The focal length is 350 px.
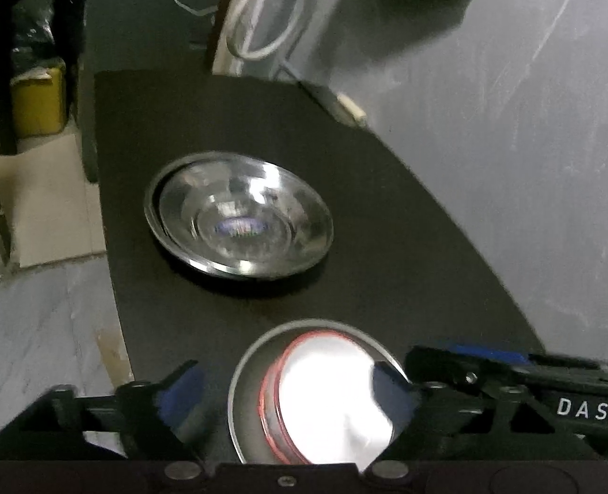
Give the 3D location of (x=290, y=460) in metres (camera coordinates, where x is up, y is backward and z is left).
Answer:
(-0.104, -0.151, 0.006)

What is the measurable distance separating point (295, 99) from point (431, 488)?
665 millimetres

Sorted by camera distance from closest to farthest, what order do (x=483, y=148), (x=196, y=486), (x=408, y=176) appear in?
(x=196, y=486), (x=483, y=148), (x=408, y=176)

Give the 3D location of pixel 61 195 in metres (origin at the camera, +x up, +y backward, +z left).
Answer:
(0.233, -1.191, 0.979)

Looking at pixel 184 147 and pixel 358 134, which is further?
pixel 358 134

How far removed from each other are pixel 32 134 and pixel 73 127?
0.761ft

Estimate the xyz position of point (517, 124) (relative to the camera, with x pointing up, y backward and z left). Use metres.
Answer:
(0.182, -0.420, -0.304)

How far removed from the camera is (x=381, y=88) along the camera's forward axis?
61.8 cm

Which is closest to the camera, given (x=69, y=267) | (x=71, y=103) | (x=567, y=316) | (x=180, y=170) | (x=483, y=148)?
(x=180, y=170)

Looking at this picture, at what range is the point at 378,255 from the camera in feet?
1.30

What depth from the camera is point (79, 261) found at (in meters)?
1.05

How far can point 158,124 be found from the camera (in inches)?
16.70

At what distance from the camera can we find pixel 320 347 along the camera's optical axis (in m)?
0.20

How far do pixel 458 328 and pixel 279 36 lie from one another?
80.2 cm

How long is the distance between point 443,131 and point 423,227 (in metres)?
0.18

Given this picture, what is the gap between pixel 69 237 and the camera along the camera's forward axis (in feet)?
3.56

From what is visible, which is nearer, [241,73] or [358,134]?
[358,134]

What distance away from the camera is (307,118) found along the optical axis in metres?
0.59

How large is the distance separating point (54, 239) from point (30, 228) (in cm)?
13.0

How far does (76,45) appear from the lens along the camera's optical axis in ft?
3.88

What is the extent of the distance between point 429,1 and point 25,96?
1.65 meters

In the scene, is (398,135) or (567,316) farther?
(398,135)

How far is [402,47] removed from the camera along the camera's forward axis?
55.8 cm
